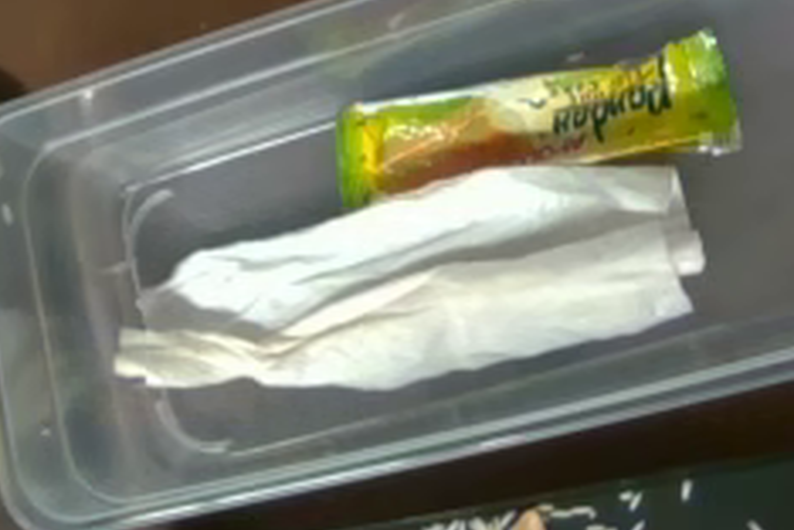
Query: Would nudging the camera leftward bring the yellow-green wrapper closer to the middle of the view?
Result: no
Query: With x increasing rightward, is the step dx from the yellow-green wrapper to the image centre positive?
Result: no
